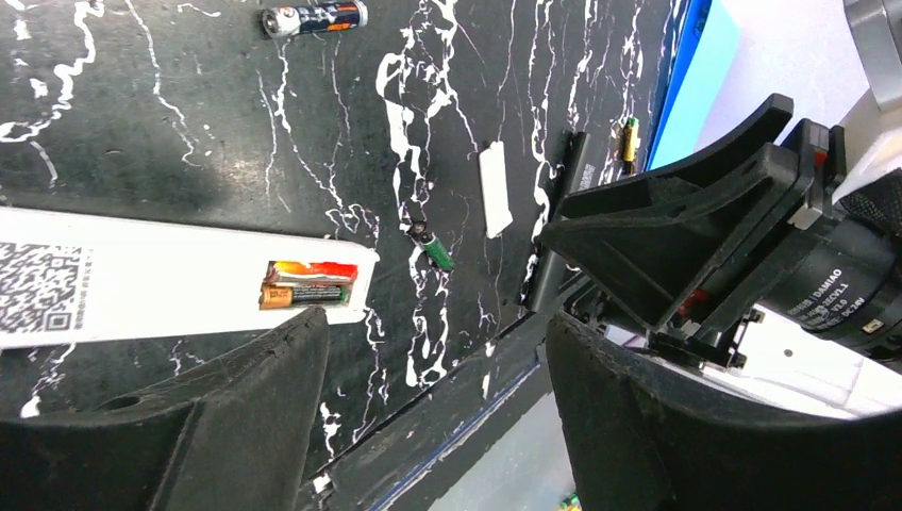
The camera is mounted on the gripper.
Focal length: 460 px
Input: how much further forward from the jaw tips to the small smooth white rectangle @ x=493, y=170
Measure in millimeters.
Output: 157
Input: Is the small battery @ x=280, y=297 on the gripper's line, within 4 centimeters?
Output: No.
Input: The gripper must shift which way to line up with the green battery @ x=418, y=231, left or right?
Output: left
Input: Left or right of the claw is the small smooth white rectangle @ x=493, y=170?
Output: right
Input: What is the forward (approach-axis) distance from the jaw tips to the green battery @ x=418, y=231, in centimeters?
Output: 9.6
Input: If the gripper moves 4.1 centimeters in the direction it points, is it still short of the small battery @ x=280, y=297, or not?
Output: No.
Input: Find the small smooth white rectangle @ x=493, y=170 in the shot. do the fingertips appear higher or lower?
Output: Lower.
